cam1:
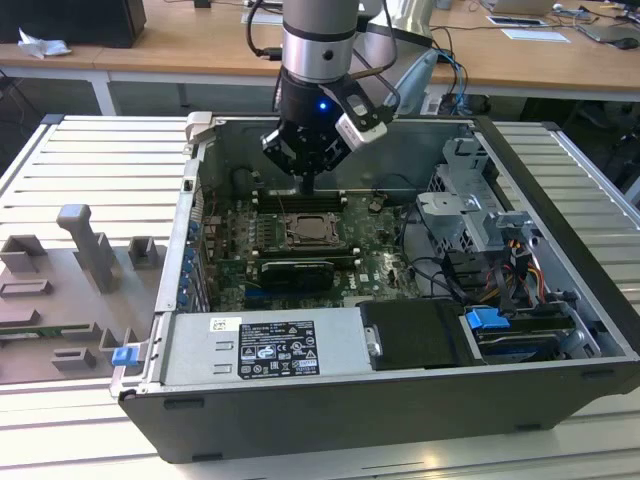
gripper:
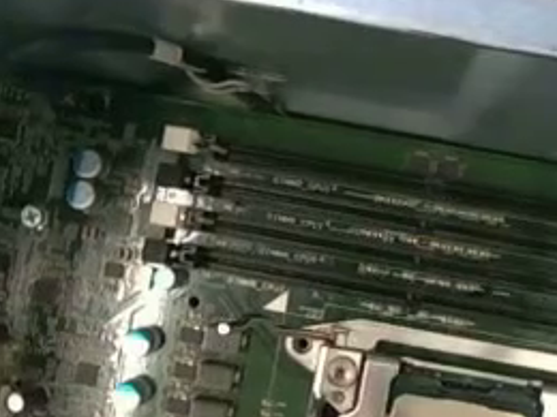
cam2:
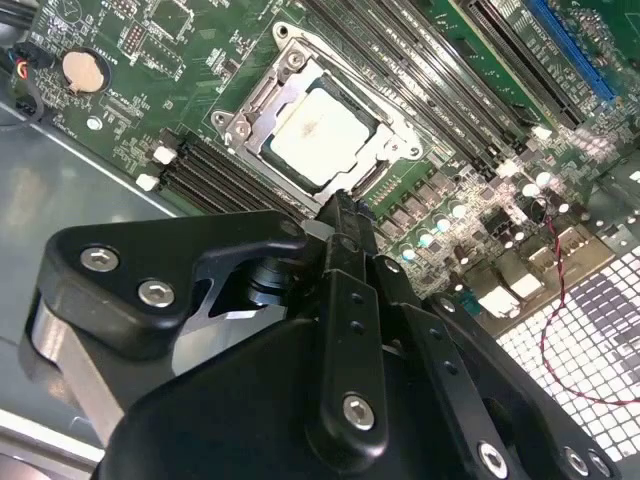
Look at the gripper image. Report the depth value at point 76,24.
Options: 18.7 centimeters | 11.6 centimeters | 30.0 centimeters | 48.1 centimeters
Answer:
18.7 centimeters
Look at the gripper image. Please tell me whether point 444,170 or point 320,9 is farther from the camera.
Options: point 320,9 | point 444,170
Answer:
point 444,170
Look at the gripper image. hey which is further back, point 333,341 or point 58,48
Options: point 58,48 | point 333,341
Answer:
point 333,341
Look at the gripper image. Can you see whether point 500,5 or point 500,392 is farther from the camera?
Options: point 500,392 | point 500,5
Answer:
point 500,392
